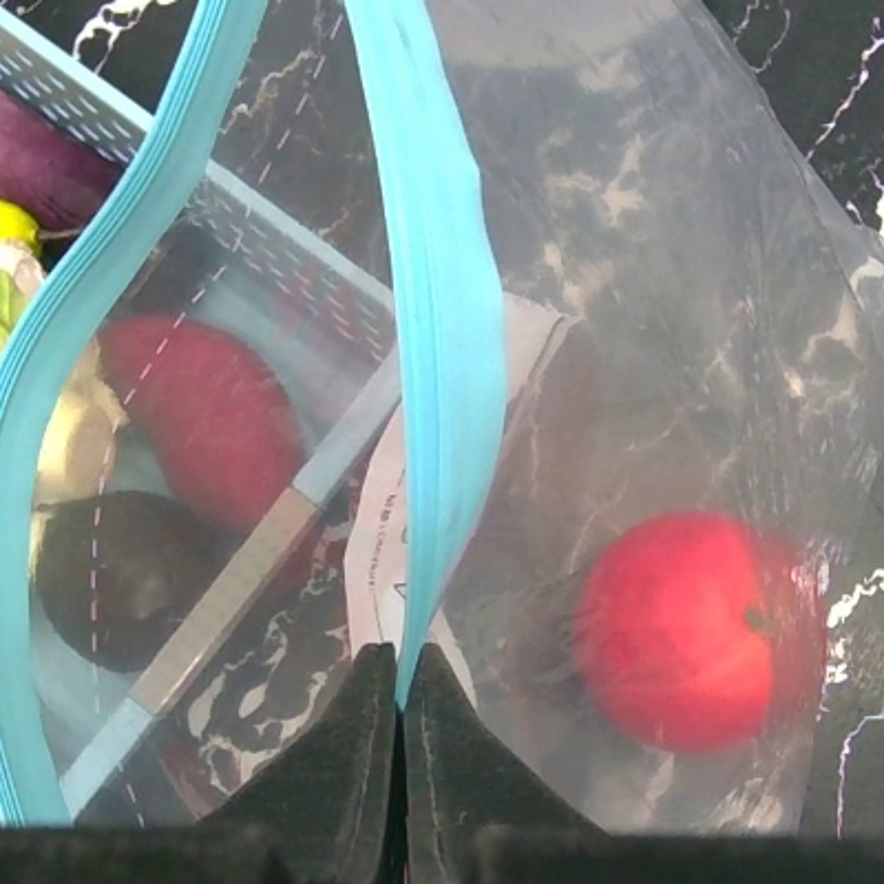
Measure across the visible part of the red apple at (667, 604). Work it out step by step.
Actual size ≈ 8.5 cm
Opposite edges: (656, 518), (686, 753)
Size in the image = √((686 − 656)² + (753 − 518)²) = 237 px
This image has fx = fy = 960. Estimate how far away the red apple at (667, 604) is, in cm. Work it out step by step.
Distance = focal length × actual size / size in the image = 960 × 8.5 / 237 = 34.4 cm
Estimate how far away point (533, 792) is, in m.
0.090
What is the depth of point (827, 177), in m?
0.365
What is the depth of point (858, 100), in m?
0.367
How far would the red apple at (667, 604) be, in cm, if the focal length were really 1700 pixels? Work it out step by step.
Distance = focal length × actual size / size in the image = 1700 × 8.5 / 237 = 61.0 cm
